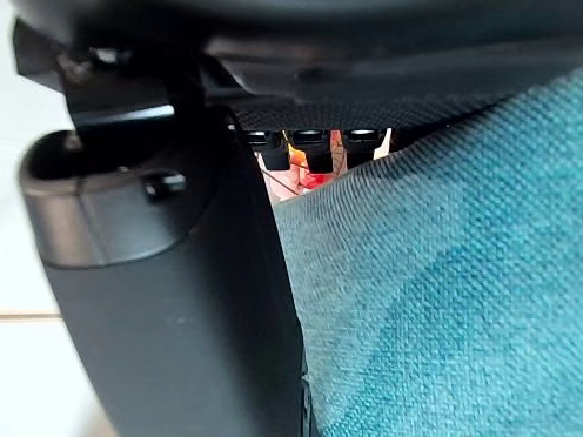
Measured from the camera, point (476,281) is 2.9 in away.
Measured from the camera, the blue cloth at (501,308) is 2.9 in away.
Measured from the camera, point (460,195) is 2.9 in away.
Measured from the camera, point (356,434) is 3.7 in away.
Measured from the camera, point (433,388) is 3.2 in away.
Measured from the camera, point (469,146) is 2.8 in away.
